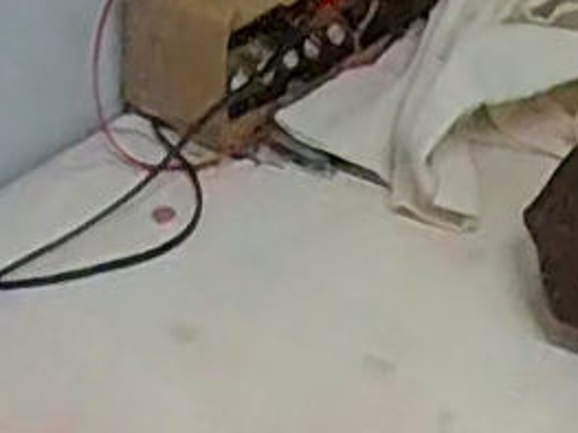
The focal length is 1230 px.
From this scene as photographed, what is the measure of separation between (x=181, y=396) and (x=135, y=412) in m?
0.019

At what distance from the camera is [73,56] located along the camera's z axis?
23.86 inches

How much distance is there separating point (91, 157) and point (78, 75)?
4.1cm

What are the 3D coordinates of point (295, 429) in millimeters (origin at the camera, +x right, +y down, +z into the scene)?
(3, 81, 474)

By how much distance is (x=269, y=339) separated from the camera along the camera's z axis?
0.513m

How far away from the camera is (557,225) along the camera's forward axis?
51.2 cm

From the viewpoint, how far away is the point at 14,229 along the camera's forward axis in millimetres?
562

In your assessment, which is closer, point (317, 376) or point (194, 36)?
point (317, 376)

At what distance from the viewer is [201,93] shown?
2.044ft

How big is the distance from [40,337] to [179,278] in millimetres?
68

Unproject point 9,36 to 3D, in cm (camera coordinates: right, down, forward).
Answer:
(-13.2, -8.5, 58.1)

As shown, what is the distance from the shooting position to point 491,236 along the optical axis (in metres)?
0.560

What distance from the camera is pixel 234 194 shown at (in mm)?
593

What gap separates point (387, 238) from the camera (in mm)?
561

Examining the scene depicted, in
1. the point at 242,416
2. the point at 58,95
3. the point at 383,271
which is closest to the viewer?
the point at 242,416

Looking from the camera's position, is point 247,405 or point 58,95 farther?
point 58,95

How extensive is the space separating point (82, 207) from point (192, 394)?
131mm

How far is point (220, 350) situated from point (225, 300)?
0.101 ft

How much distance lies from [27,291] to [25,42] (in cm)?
12.8

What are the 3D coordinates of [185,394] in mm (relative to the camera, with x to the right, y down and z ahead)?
(-41, 70, 487)

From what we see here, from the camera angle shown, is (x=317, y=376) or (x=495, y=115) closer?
(x=317, y=376)

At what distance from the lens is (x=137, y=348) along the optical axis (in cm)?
50.8

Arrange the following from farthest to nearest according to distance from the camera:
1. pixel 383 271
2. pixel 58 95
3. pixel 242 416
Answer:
pixel 58 95 > pixel 383 271 > pixel 242 416
